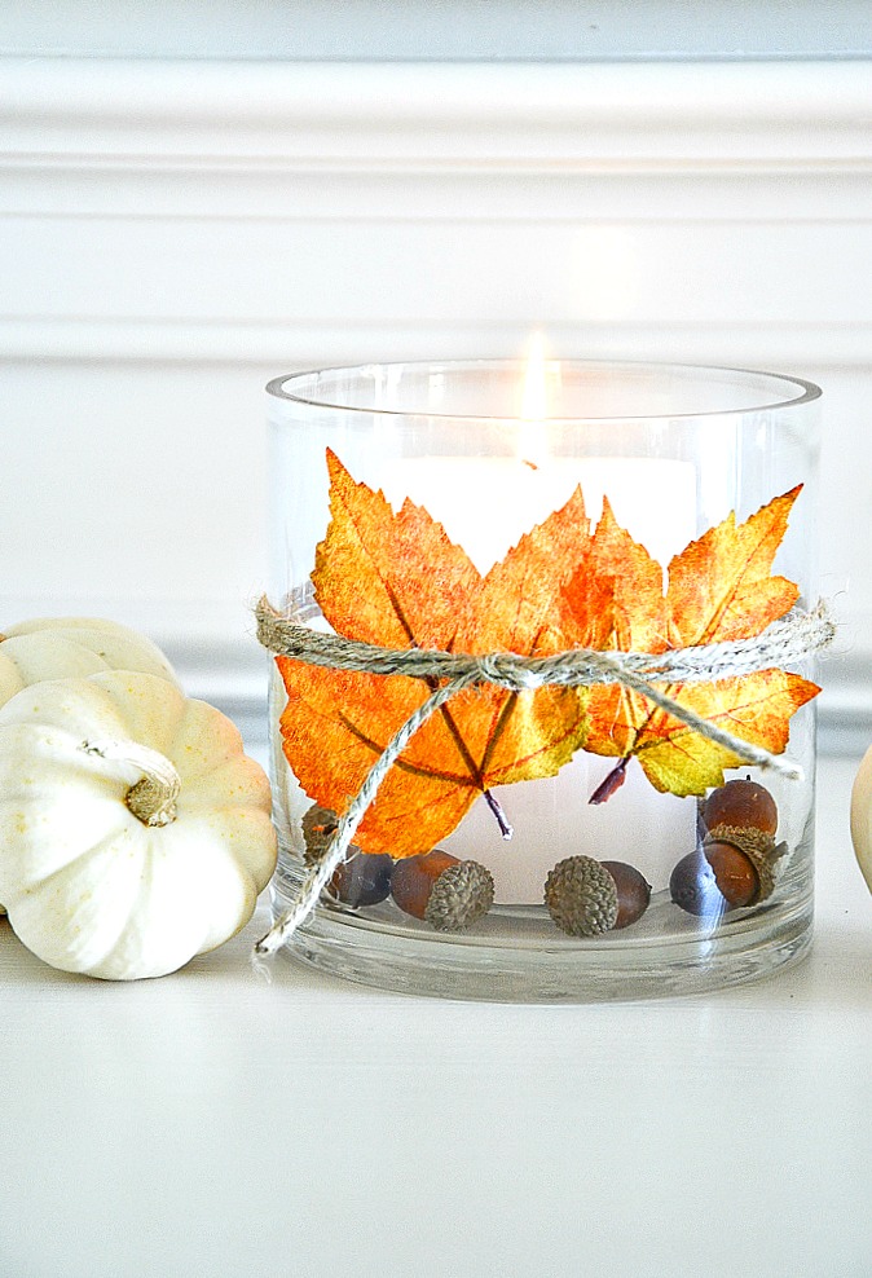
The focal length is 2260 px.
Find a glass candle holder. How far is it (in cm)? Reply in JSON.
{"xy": [547, 763], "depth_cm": 53.5}
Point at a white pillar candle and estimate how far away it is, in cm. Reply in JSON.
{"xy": [567, 794], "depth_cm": 54.5}
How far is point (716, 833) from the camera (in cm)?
55.4
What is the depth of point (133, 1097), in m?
0.504
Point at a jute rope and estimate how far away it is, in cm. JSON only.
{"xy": [523, 681], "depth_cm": 51.8}
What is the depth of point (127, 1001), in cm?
55.4
